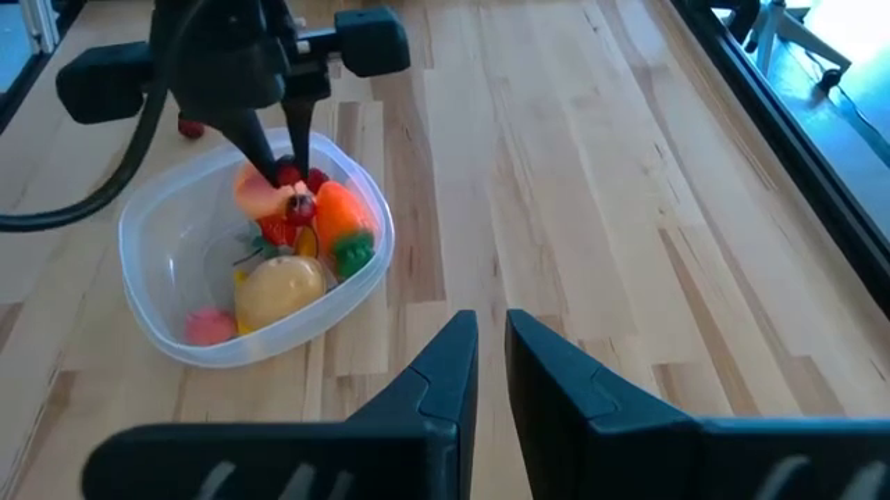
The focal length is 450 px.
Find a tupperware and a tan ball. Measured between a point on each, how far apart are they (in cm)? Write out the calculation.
Tupperware: pixel (184, 227), depth ≈ 34.5 cm
Tan ball: pixel (282, 286), depth ≈ 28.6 cm
Difference in the image plane ≈ 10.7 cm
Depth difference = 34.5 - 28.6 = 5.9 cm
Distance = sqrt(difference in the image plane^2 + depth difference^2) = sqrt(10.7^2 + 5.9^2) = 12.2 cm
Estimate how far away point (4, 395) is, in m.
0.29
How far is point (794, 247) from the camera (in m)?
0.36
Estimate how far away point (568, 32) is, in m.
0.53
